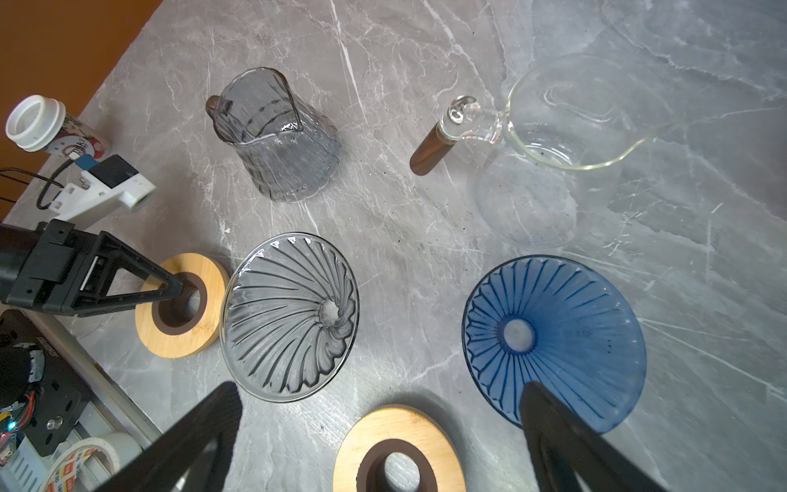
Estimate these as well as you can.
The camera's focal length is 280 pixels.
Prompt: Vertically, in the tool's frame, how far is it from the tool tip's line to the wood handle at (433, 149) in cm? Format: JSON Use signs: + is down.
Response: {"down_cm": -4.8}

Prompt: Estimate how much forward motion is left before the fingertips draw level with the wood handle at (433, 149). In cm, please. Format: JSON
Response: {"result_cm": 16.1}

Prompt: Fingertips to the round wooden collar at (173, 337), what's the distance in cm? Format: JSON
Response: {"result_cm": 28.3}

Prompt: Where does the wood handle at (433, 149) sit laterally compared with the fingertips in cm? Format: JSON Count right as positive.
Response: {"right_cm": 4.1}

